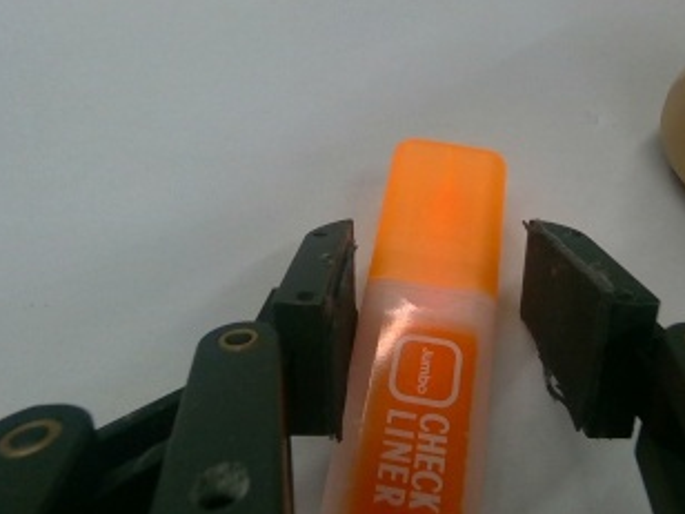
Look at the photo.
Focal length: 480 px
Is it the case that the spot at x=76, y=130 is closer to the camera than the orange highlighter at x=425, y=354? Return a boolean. false
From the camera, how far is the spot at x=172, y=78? 153 mm
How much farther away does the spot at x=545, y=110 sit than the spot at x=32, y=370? 22 mm
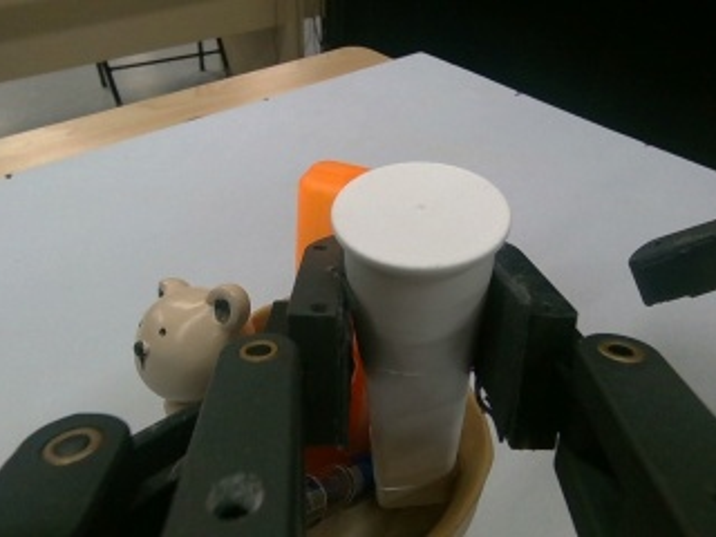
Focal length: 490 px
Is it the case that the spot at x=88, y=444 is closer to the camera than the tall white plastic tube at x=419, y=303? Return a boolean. true
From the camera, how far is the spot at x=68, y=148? 382 mm
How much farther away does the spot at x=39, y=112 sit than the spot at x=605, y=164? 1413 mm
